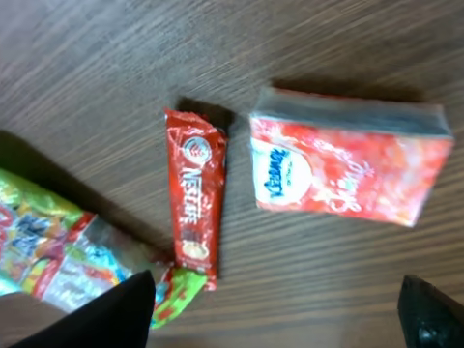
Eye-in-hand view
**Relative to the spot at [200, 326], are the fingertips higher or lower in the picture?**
higher

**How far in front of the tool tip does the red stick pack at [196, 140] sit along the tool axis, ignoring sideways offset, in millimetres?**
73 mm

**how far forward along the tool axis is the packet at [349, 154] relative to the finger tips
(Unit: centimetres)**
4.2 cm

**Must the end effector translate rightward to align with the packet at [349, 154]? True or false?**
true

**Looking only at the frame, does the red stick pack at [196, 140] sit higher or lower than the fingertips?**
higher

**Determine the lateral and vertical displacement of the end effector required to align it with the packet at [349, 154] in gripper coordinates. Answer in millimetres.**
right by 28 mm, up by 27 mm

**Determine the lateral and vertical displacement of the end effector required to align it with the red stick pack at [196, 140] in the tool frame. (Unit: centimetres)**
left by 3.9 cm, up by 2.2 cm

